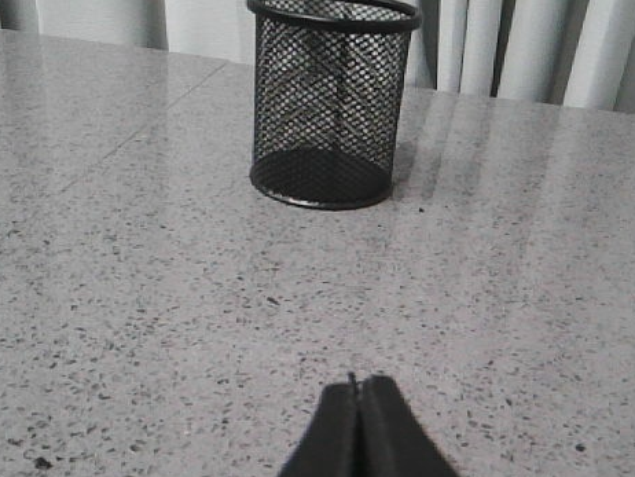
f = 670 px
Looking through the camera, the surface at (582,183) is about 41.6 cm away.
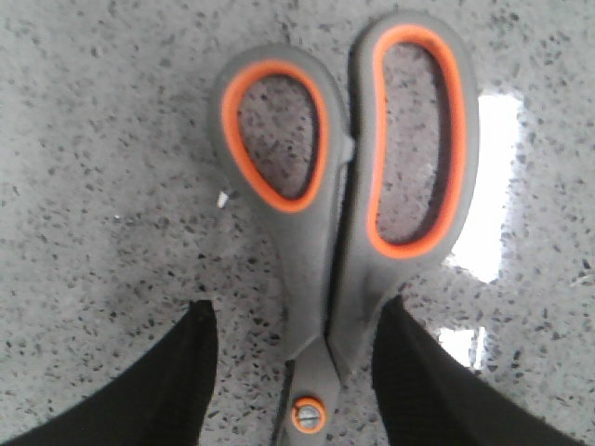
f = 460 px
Looking through the camera, the surface at (79,132) is about 15.3 cm away.
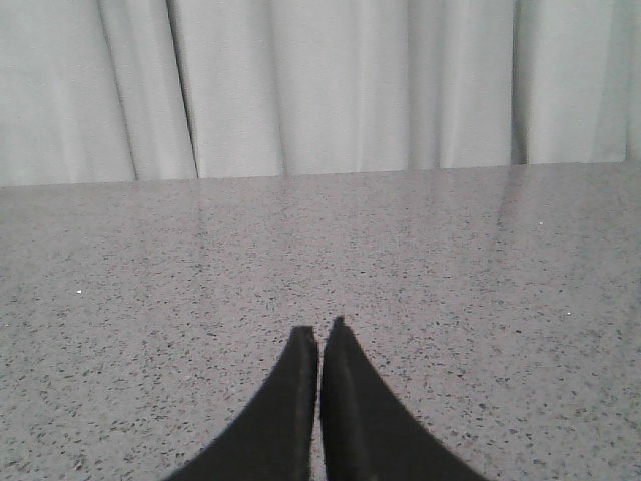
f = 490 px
Looking through the camera, the surface at (572,398) is about 24.0 cm away.
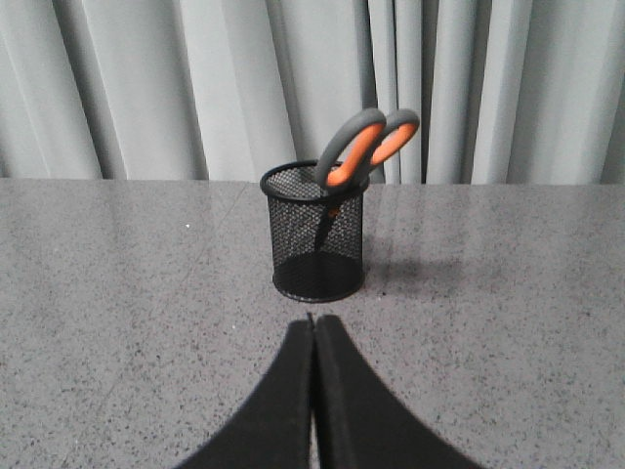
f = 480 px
Looking through the camera, the surface at (268,377) is about 8.5 cm away.
